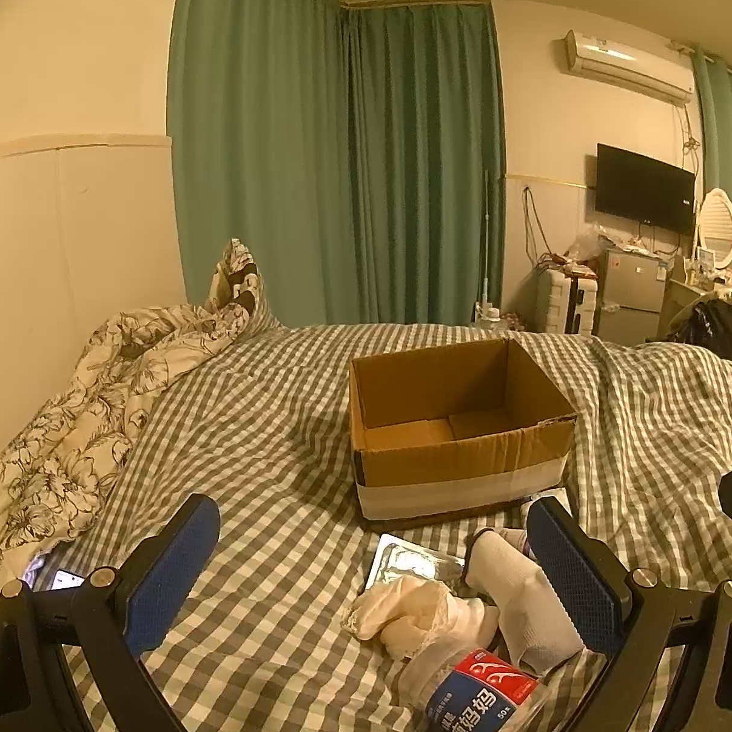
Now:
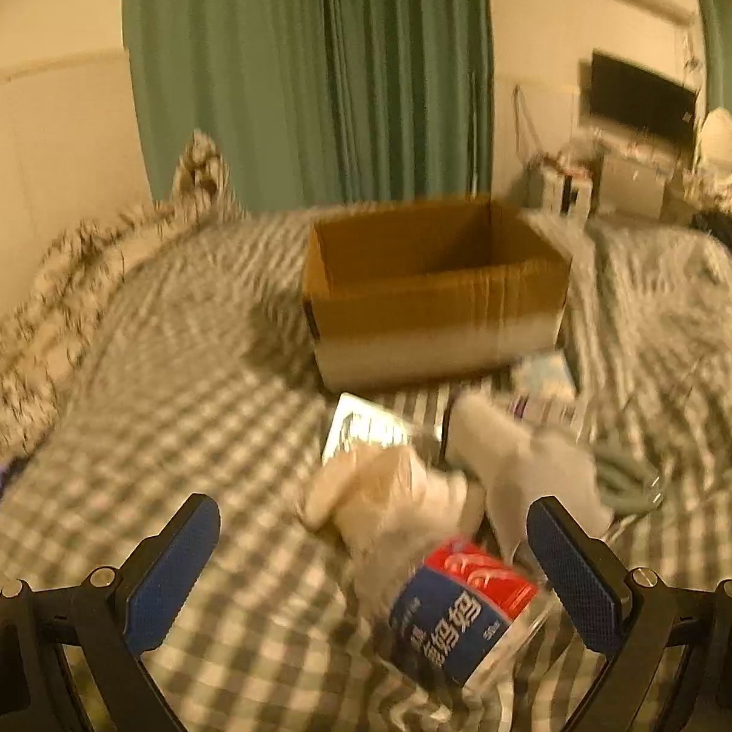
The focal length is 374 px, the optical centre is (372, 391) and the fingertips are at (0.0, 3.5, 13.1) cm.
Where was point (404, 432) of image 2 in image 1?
[432, 560]
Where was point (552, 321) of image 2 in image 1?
[558, 464]
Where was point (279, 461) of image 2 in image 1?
[332, 587]
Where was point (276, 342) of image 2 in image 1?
[319, 474]
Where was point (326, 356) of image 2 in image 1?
[367, 497]
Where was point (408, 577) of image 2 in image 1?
[441, 679]
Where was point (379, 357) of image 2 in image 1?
[412, 499]
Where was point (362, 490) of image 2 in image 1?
[407, 617]
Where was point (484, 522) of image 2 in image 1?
[497, 634]
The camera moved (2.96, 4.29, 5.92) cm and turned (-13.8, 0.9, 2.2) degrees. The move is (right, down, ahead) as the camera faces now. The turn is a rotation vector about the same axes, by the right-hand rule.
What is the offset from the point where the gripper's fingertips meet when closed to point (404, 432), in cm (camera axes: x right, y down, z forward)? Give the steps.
Match in image 1: (432, 560)
Lens distortion: too large to triangulate
Estimated depth ≈ 27.9 cm
Right of the camera = (x - centre x) · depth / focal length = (404 - 372) · 27.9 / 374 = 2.4 cm
Down from the camera = (y - centre y) · depth / focal length = (432 - 391) · 27.9 / 374 = 3.1 cm
From the fingertips = (right, down, depth) - fingertips = (2.4, 3.1, 27.9) - (0.0, 3.5, 13.1) = (2.4, -0.4, 14.8) cm
Would the fingertips close on that exact spot? no
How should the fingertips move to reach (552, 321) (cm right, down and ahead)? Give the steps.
Match in image 1: (558, 464)
Lens distortion: too large to triangulate
Estimated depth ≈ 29.2 cm
Right of the camera ≈ 15.5 cm
Down from the camera ≈ -6.1 cm
From the fingertips = (right, down, depth) - fingertips = (15.5, -6.1, 29.2) - (0.0, 3.5, 13.1) = (15.5, -9.6, 16.1) cm
Would the fingertips close on that exact spot? no
